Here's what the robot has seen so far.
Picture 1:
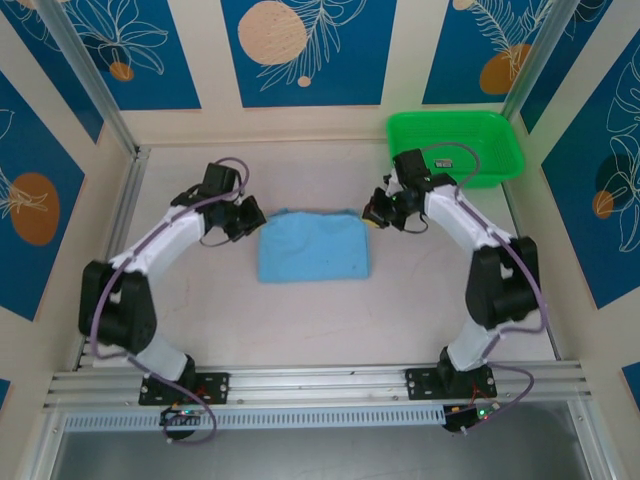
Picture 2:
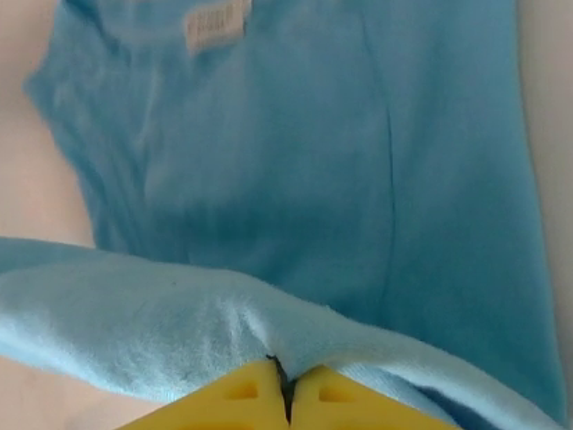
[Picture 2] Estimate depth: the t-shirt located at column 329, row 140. 223 mm
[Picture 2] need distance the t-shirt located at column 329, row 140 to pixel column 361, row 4 54 mm
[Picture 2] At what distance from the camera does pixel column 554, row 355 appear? 189 mm
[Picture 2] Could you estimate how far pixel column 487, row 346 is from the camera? 201 mm
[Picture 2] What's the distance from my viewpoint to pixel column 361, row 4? 195 mm
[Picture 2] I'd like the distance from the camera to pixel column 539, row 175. 178 mm
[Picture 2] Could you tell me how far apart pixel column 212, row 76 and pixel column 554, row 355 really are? 180 mm
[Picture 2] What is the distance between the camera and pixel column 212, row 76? 251 mm
